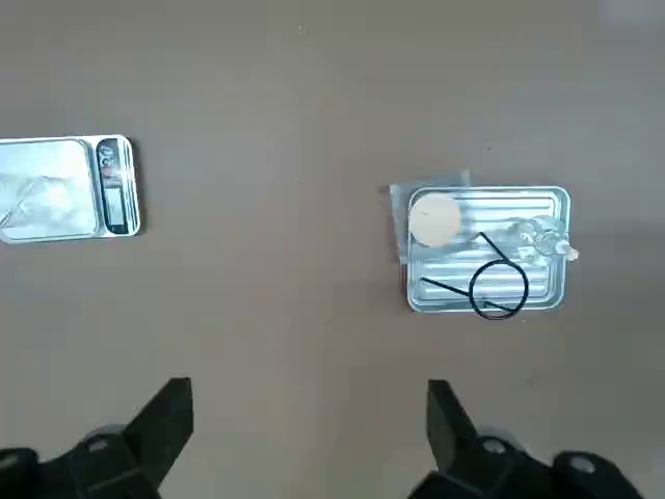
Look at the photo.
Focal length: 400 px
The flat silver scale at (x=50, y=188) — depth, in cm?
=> Its depth is about 59.2 centimetres.
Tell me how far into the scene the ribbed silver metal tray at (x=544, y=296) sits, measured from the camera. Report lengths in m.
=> Around 0.660 metres.
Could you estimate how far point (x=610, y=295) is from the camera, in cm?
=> The camera is 66.7 centimetres from point (x=610, y=295).
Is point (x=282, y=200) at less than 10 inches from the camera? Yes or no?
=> No
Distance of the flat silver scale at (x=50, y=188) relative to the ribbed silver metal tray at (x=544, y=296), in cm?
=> Just about 78.8 centimetres.
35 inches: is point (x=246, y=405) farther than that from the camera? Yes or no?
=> No
